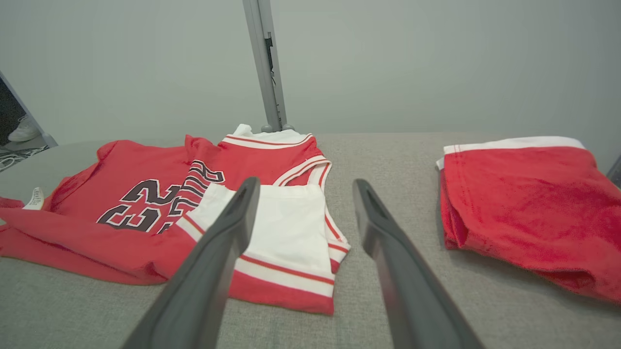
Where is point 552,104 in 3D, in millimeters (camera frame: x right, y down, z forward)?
(635, -174, 588)

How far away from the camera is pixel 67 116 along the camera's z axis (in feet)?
2.97

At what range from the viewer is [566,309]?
164 millimetres

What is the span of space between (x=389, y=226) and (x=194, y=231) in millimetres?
195

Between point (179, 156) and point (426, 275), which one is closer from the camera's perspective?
point (426, 275)

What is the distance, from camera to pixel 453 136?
400mm

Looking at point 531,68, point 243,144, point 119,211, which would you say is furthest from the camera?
point 531,68

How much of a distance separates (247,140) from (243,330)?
0.890 feet

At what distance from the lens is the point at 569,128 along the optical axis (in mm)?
613

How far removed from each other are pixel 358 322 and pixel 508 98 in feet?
2.35

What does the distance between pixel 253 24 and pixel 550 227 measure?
69.3 cm

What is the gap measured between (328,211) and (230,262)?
18.9 centimetres

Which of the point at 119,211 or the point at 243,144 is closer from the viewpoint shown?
the point at 119,211

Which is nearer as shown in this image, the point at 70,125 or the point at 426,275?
the point at 426,275

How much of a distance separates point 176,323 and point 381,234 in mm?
60

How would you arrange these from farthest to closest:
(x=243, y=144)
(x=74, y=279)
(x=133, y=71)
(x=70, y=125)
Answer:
(x=70, y=125) → (x=133, y=71) → (x=243, y=144) → (x=74, y=279)

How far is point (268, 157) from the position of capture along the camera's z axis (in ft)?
1.16

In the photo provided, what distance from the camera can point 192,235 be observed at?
21.6 centimetres

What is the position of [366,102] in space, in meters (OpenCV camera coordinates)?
(0.164, -0.199, 0.677)

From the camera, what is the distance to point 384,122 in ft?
2.32

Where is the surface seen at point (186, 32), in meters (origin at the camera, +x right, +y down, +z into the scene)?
(-0.337, -0.384, 0.646)

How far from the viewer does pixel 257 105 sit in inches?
29.26

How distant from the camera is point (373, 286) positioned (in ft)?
0.62
